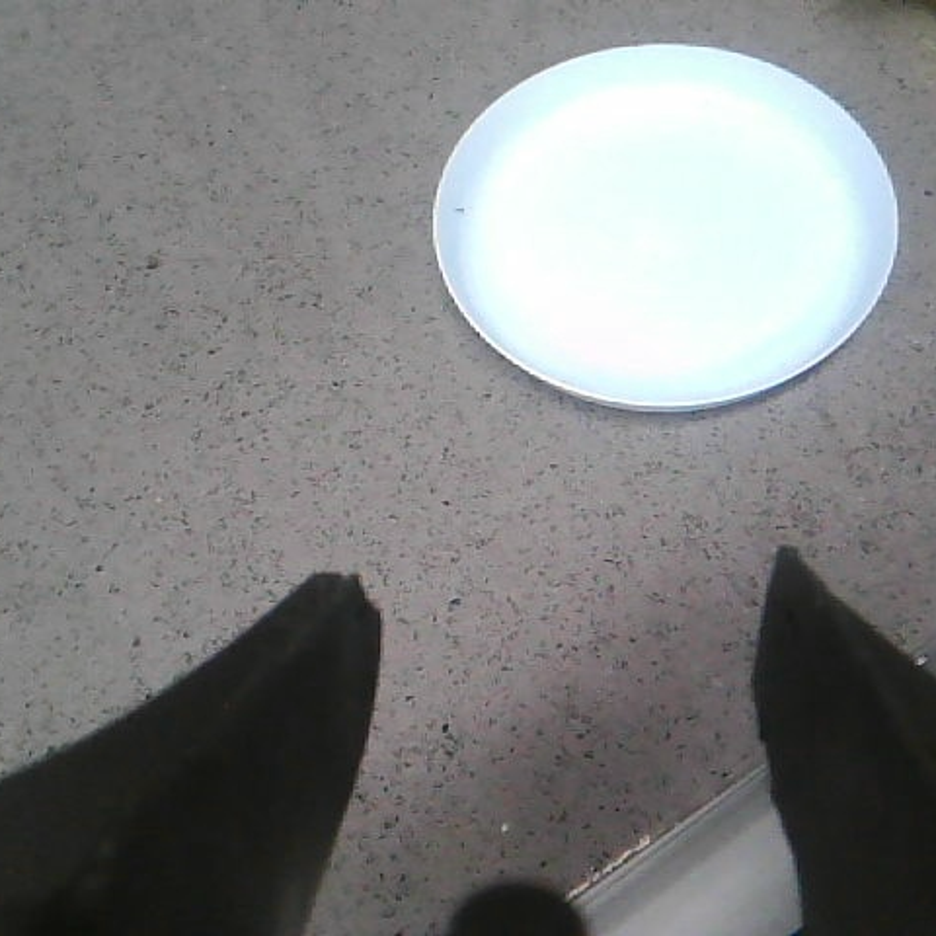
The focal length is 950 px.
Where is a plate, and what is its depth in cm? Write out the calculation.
Position in the image: (667, 223)
Opposite edges: (431, 228), (897, 228)
Span in the image = 897 - 431 = 466 px
Real span ~ 18.3 cm
Depth = focal length * real span / span in the image = 950 * 18.3 / 466 = 37.3 cm
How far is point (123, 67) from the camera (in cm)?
46.4
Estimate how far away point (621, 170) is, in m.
0.41
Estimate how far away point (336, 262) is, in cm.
40.0
